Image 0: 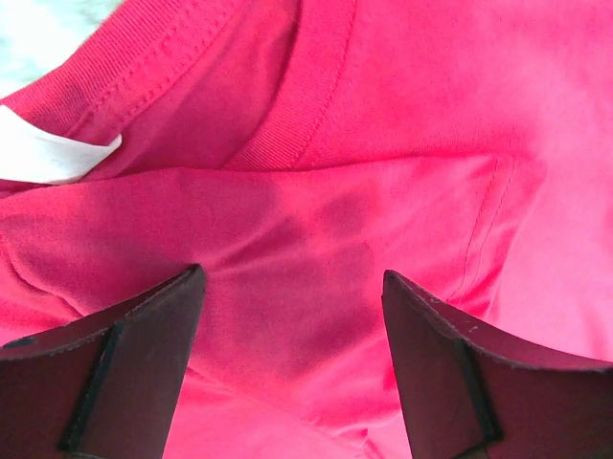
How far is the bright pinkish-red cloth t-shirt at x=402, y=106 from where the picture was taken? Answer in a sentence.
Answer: I'd say 5.5 inches.
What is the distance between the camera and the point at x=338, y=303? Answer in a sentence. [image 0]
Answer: The point at x=338, y=303 sits about 6.4 inches away.
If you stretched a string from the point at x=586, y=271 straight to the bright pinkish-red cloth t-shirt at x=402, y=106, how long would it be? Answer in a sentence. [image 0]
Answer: That's roughly 5.9 inches.
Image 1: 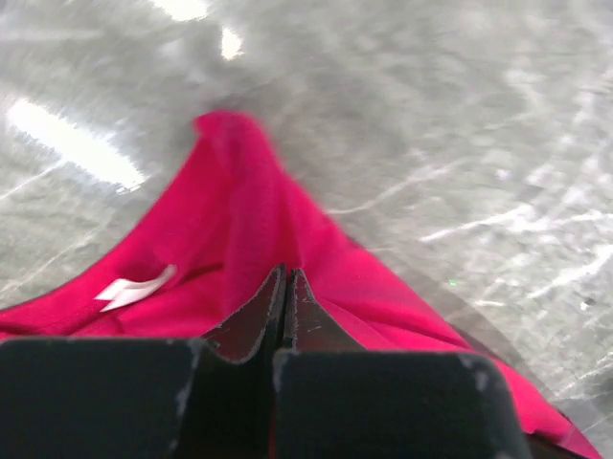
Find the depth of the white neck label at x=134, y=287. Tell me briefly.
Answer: Roughly 7.5 inches.
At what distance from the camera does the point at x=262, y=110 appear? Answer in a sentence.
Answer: The depth is 7.2 inches.
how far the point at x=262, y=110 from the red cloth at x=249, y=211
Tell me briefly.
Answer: approx 2.0 inches
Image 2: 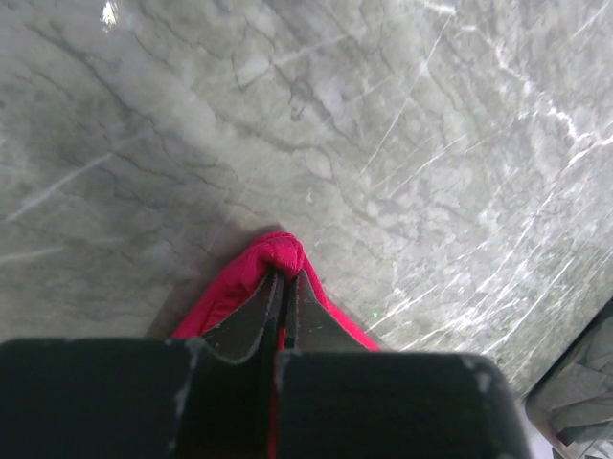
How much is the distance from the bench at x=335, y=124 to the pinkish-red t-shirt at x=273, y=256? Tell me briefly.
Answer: Close to 2.1 inches.
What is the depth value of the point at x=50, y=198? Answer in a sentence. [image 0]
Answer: The depth is 4.7 inches.
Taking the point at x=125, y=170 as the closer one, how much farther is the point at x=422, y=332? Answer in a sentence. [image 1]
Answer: My estimate is 2.5 inches.
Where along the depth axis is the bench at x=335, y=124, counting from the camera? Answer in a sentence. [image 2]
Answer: It's roughly 5.3 inches from the lens.
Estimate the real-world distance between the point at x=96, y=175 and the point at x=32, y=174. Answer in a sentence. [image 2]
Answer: My estimate is 0.6 inches.
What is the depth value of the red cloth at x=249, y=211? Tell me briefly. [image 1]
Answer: Depth: 7.4 inches.
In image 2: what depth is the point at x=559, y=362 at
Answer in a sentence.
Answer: The camera is 20.7 inches from the point at x=559, y=362.
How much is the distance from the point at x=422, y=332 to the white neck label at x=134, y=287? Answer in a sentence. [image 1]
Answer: The distance is about 6.8 inches.
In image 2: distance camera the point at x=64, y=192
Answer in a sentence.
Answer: The camera is 3.9 inches from the point at x=64, y=192.
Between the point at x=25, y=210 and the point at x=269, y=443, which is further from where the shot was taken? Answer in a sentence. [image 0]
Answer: The point at x=269, y=443 is farther.
